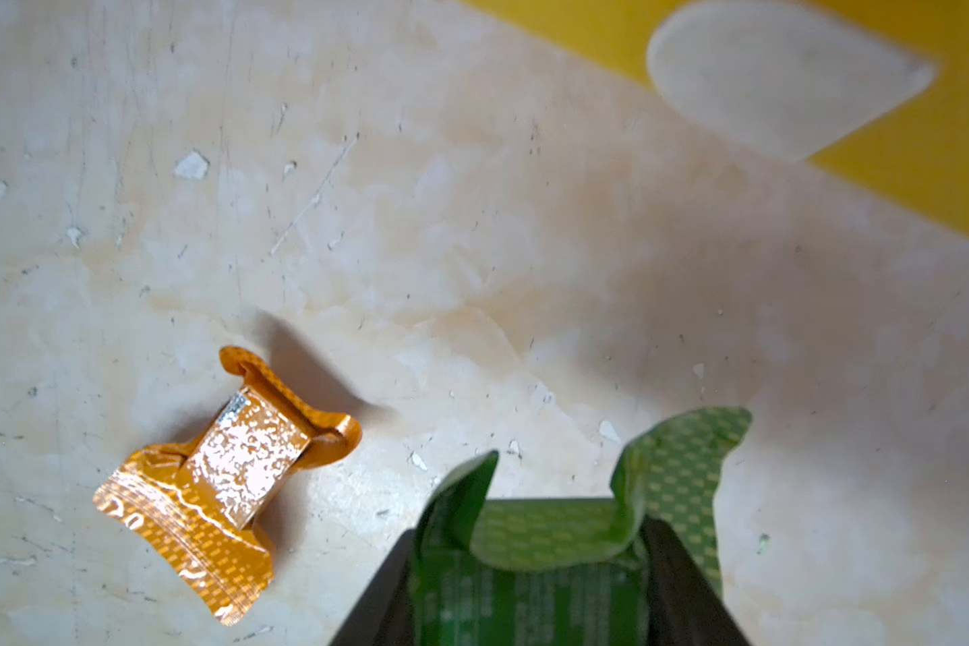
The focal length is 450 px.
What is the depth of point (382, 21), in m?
0.190
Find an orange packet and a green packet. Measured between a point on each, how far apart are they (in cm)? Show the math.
Orange packet: at (188, 494), depth ≈ 16.9 cm
Green packet: at (529, 572), depth ≈ 7.4 cm
Offset in the image plane ≈ 13.0 cm
Depth offset = 16.9 − 7.4 = 9.5 cm
Distance = √(offset in the image plane² + depth offset²) = √(13.0² + 9.5²) = 16.1 cm
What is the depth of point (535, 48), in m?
0.190
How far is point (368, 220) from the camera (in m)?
0.188
